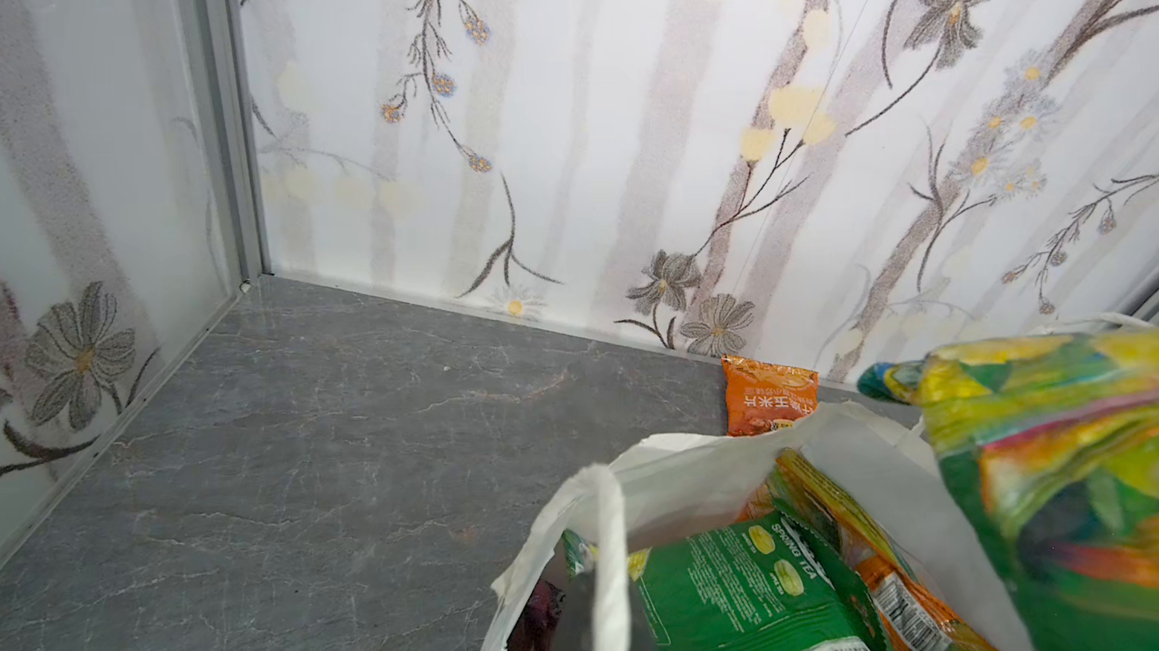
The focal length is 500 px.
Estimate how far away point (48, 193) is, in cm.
35.1
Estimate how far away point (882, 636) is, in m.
0.225
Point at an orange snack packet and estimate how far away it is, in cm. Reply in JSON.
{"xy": [770, 395], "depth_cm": 61.8}
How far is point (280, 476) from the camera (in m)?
0.407
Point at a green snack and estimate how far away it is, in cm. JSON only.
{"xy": [765, 626], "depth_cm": 21.9}
